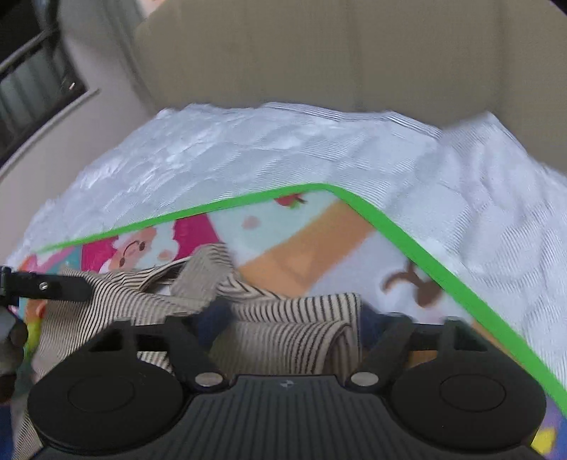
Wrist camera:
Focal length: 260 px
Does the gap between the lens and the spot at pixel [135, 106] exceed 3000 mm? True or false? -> false
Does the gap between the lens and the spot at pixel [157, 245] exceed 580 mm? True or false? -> false
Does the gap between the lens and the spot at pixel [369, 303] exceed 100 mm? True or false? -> true
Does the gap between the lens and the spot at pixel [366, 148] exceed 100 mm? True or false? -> true
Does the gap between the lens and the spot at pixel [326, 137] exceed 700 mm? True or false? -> false
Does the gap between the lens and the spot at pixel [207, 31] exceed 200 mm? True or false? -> true
